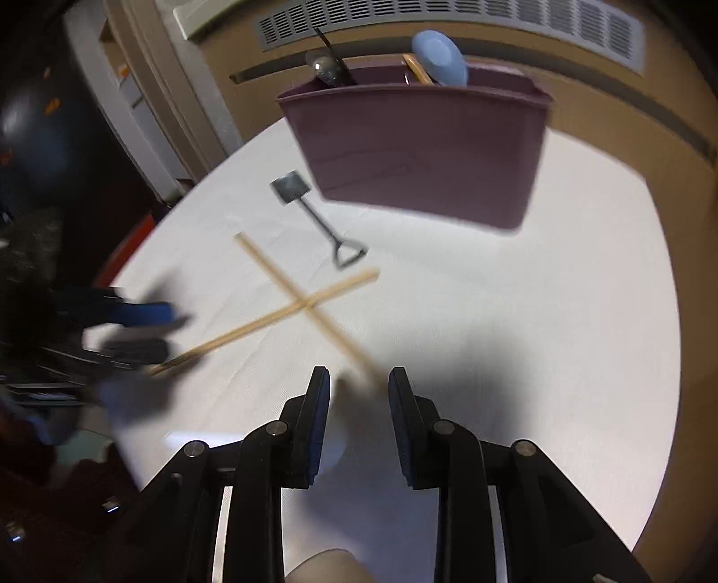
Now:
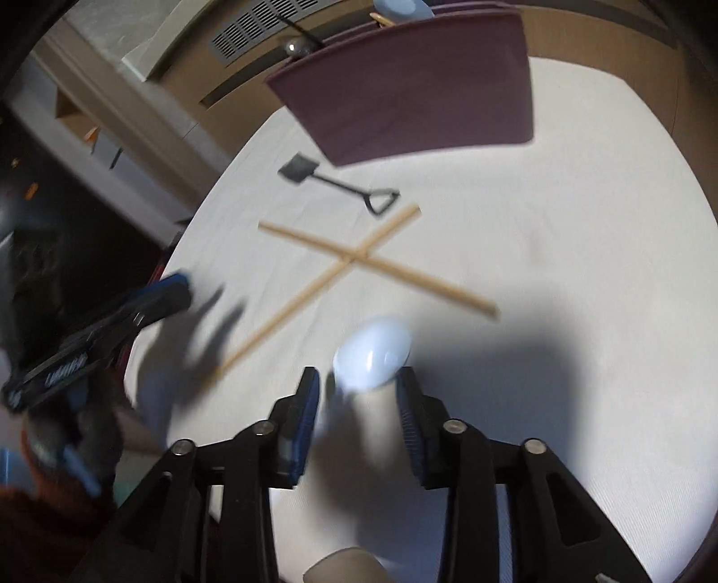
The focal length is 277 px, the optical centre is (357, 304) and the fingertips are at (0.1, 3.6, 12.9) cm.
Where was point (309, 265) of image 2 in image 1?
[265, 297]
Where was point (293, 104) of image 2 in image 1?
[298, 128]
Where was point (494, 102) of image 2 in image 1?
[492, 184]
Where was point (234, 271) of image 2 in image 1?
[201, 276]
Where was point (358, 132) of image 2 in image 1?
[352, 174]
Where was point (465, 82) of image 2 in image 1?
[469, 159]
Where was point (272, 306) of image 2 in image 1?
[223, 325]
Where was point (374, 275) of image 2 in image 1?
[315, 327]
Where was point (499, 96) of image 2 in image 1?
[501, 179]
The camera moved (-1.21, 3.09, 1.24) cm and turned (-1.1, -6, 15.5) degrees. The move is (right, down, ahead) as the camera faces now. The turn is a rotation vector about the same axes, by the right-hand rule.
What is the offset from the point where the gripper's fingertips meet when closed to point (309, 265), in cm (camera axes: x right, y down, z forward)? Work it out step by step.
Same point in image 1: (265, 297)
Lens distortion: small
With the camera's turn undone = (265, 297) rotated by (1.1, 6, -15.5) degrees = (297, 312)
Disparity in y = 312 − 265 = 47 px
Pixels from centre = 312 − 304 = 8 px
Depth = (focal length × move down − pixels from centre × move ahead) ÷ disparity = (277 × 3.09 − 8 × 1.24) ÷ 47 = (855.93 − 9.92) ÷ 47 = 846.01 ÷ 47 = 18.0 cm
Right of the camera = (x − centre x) × depth ÷ focal length = (309 − 357) × 18.0 ÷ 277 = -3.1 cm
Down from the camera = (y − centre y) × depth ÷ focal length = (265 − 304) × 18.0 ÷ 277 = -2.5 cm
Offset = (right, down, depth) − fingertips = (-3.1, -2.5, 18.0) − (0.1, 3.6, 12.9) = (-3.2, -6.1, 5.1) cm
Between the fingers? no
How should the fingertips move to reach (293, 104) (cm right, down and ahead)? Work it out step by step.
Same point in image 1: (298, 128)
Lens distortion: too large to triangulate
Estimated depth ≈ 17.1 cm
Right of the camera ≈ -5.0 cm
Down from the camera ≈ -15.7 cm
Offset = (right, down, depth) − fingertips = (-5.0, -15.7, 17.1) − (0.1, 3.6, 12.9) = (-5.1, -19.3, 4.2) cm
Between the fingers? no
